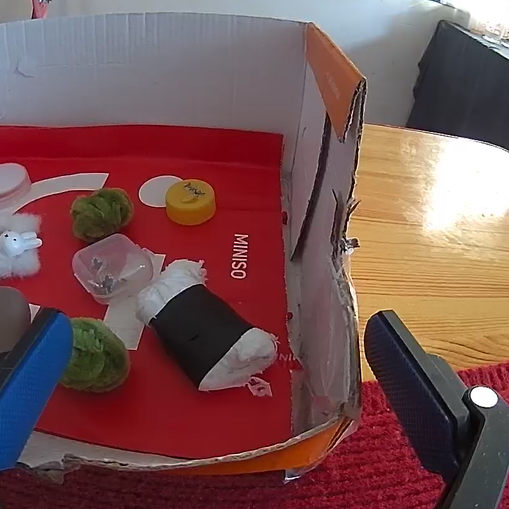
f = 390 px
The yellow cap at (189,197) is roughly 0.029 m across.
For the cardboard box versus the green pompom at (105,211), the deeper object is the cardboard box.
